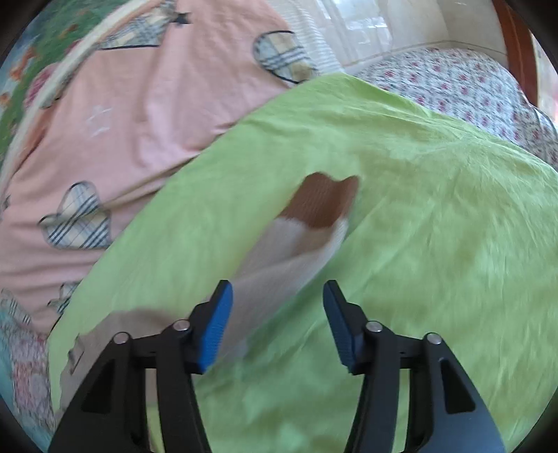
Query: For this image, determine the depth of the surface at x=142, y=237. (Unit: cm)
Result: 35.7 cm
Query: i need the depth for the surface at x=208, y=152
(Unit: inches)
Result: 15.0 in
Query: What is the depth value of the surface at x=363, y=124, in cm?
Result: 29.1 cm
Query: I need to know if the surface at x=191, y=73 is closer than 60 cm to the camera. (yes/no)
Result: yes
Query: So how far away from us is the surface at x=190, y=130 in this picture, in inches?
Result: 14.2 in
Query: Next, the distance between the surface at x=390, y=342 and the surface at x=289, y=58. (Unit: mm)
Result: 460 mm
